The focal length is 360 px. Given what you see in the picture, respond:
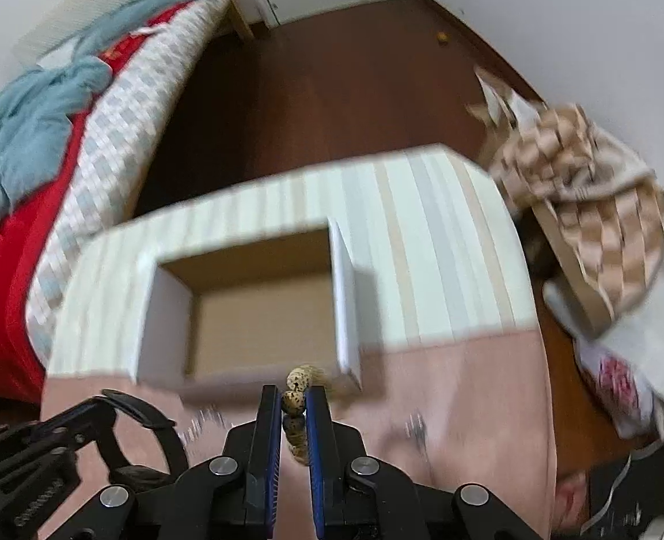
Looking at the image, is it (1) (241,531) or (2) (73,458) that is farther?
(2) (73,458)

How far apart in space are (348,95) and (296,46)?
0.658 m

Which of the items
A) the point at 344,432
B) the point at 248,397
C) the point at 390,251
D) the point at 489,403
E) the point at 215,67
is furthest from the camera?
the point at 215,67

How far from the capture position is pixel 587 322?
0.534 metres

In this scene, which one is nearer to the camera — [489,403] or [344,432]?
[344,432]

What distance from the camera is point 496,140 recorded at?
2.247ft

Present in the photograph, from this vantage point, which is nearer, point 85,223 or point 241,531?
point 241,531

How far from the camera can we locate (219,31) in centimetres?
176.4

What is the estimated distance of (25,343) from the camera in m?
0.375

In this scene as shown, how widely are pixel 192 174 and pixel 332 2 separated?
4.932ft

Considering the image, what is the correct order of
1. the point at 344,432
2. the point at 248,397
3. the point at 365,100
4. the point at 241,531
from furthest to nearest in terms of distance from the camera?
the point at 365,100 → the point at 248,397 → the point at 344,432 → the point at 241,531

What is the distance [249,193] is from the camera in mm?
410

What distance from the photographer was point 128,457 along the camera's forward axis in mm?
277

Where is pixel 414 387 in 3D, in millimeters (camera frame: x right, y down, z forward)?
(66, 90, 261)

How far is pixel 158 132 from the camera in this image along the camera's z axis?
0.683 meters

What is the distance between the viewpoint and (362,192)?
36.9 centimetres

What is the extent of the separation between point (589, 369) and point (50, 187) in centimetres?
107.2

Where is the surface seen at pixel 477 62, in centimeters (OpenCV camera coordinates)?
(60.5, -84.2, 117.1)

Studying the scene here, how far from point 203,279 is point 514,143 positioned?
0.623m

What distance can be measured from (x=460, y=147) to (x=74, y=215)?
979mm

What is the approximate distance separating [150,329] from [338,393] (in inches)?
6.74

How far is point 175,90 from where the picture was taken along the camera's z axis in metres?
0.790

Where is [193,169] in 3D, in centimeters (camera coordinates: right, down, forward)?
(-49.4, -37.5, 118.9)
